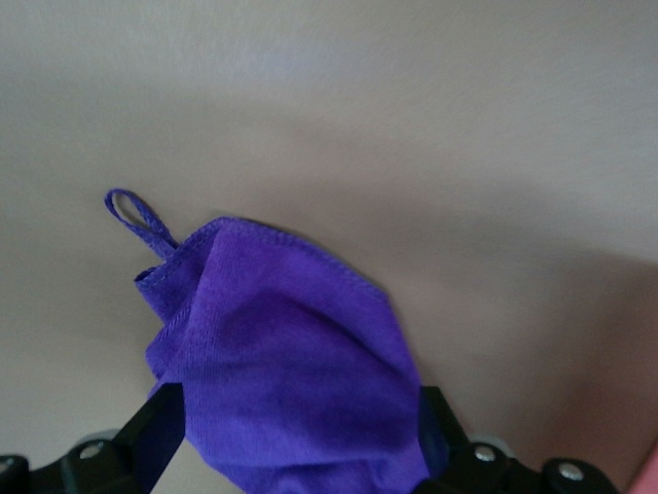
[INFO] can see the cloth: true
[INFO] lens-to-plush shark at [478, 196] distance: not in the image
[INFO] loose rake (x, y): not in view
